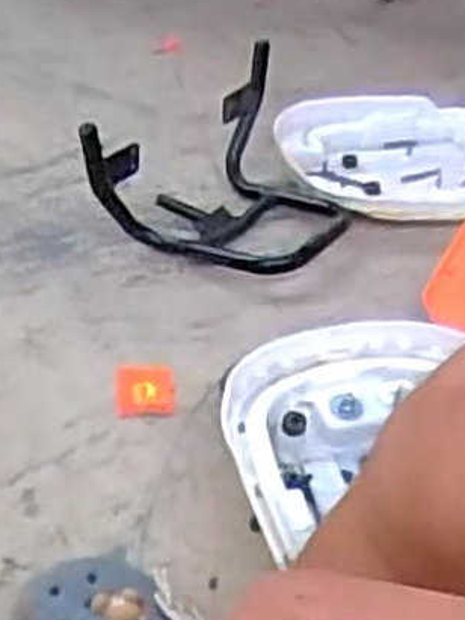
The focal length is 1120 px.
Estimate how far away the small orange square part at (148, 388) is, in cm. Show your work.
Opposite edges: (114, 390), (175, 390)
Real size ≈ 5.6 cm
Size in pixels = 175 - 114 = 61 px
Depth = focal length × real size / size in pixels = 1120 × 5.6 / 61 = 102.8 cm
